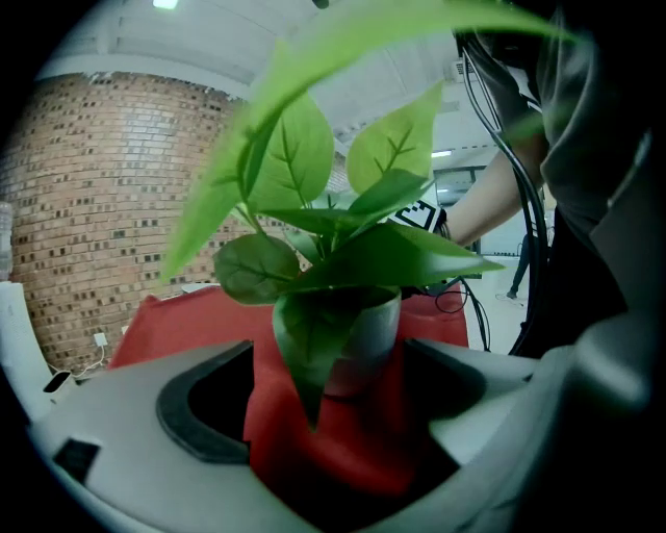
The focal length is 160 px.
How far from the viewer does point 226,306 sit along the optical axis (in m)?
0.322

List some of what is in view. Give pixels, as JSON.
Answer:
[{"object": "small white flower pot", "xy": [376, 339]}]

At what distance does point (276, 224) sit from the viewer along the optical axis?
1737 mm
